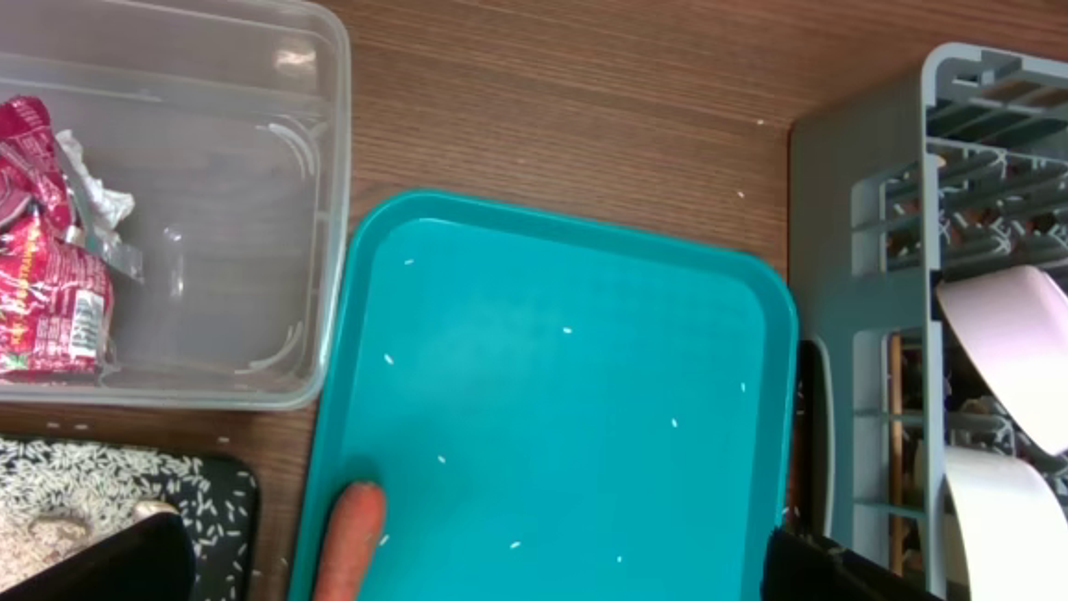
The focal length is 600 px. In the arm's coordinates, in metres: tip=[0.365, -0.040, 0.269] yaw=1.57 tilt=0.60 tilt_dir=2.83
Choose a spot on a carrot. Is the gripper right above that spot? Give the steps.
Carrot: at (357, 516)
Going straight down, the gripper lands at: (383, 437)
Offset right in the picture ≈ -0.014 m
Offset up in the picture ≈ -0.041 m
Picture right, in the arm's axes = (cos(yaw), sin(yaw)) = (cos(1.57), sin(1.57)) = (0.001, 1.000)
Picture up, in the arm's axes = (-sin(yaw), cos(yaw)) = (-1.000, 0.001)
Move = offset right · picture right + offset up · picture up = -0.014 · (0.001, 1.000) + (-0.041) · (-1.000, 0.001) = (0.041, -0.014) m
Goal = tip + move = (0.365, -0.040) + (0.041, -0.014) = (0.406, -0.054) m
Length of the move = √(0.041² + (-0.014)²) = 0.043 m
Lined up (within 0.02 m)? 0.043 ≥ 0.02, so no
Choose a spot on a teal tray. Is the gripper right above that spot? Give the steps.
Teal tray: at (558, 394)
Going straight down, the gripper lands at: (383, 437)
Offset right in the picture ≈ 0.110 m
Offset up in the picture ≈ 0.028 m
Picture right, in the arm's axes = (cos(yaw), sin(yaw)) = (cos(1.57), sin(1.57)) = (0.001, 1.000)
Picture up, in the arm's axes = (-sin(yaw), cos(yaw)) = (-1.000, 0.001)
Move = offset right · picture right + offset up · picture up = 0.110 · (0.001, 1.000) + 0.028 · (-1.000, 0.001) = (-0.028, 0.110) m
Goal = tip + move = (0.365, -0.040) + (-0.028, 0.110) = (0.337, 0.070) m
Length of the move = √((-0.028)² + 0.110²) = 0.114 m
Lined up (within 0.02 m)? 0.114 ≥ 0.02, so no
